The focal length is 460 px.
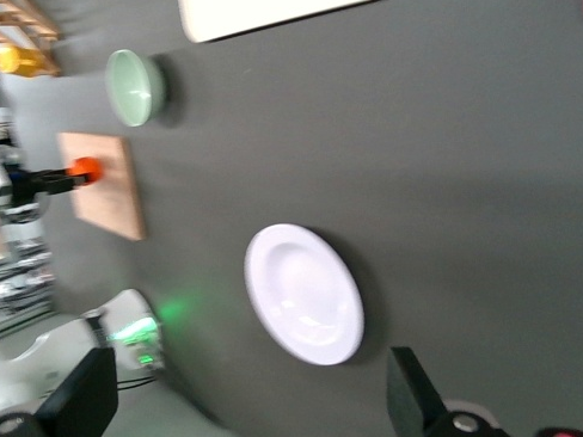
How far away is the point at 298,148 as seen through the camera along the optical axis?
64.3 cm

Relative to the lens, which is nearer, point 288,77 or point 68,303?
point 288,77

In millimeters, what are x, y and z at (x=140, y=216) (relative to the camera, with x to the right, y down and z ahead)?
(-344, -5, 1039)

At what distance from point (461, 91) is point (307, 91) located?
204 mm

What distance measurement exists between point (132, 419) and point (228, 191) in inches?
26.16

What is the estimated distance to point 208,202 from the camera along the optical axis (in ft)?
2.741

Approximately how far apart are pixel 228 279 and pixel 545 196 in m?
0.570

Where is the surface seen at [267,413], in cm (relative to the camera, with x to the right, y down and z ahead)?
(-4.9, 38.5, 92.6)

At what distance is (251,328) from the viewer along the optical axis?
86.7cm

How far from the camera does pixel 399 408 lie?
0.441 feet

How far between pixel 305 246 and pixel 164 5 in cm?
46.8

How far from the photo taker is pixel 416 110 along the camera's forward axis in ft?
1.660

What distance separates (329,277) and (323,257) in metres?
0.043

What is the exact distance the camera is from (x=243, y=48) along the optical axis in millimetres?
655

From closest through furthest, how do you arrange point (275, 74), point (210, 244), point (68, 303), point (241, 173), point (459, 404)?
point (459, 404) → point (275, 74) → point (241, 173) → point (210, 244) → point (68, 303)

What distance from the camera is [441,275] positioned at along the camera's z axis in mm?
550

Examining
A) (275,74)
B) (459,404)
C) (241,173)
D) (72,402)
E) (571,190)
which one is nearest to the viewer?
(72,402)

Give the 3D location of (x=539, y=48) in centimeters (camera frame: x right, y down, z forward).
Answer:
(21.9, -15.1, 40.8)

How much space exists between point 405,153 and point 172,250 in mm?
608

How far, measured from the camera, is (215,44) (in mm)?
693

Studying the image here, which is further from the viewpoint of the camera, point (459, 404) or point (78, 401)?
point (459, 404)

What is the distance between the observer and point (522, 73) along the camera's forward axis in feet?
1.390

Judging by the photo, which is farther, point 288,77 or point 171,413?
point 171,413
